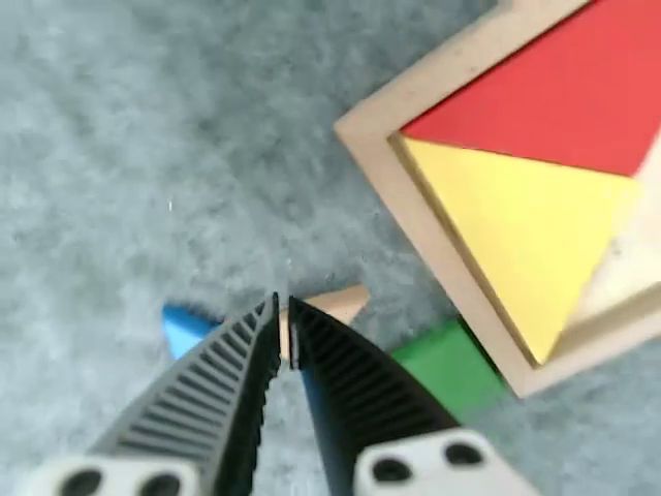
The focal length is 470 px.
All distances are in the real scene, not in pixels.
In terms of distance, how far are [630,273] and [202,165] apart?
12.9 cm

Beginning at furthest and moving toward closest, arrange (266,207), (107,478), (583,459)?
(583,459) → (266,207) → (107,478)

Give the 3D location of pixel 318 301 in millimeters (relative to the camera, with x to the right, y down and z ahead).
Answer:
(0, 18, 146)

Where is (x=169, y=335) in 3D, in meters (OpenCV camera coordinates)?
(-0.047, 0.029, 0.147)

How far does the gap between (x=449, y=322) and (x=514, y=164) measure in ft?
0.198

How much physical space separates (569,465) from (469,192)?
153 mm

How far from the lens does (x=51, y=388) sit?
170 millimetres

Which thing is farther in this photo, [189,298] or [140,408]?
[189,298]

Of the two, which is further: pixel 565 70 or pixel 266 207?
pixel 266 207

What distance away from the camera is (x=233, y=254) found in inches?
5.59

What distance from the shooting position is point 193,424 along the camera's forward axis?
0.270ft

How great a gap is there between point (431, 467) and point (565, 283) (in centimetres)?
9.2

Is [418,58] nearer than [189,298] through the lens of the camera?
Yes

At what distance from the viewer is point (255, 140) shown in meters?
0.126

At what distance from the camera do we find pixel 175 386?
3.55 inches

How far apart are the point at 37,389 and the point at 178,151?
0.355ft

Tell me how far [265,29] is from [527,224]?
84 mm

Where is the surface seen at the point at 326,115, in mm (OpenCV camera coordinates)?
(2, -33, 122)

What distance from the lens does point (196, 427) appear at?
82 mm

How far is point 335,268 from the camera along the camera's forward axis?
0.145 metres

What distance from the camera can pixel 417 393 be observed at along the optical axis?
8.9 centimetres

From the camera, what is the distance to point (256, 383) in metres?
0.099

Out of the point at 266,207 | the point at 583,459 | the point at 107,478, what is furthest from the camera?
the point at 583,459
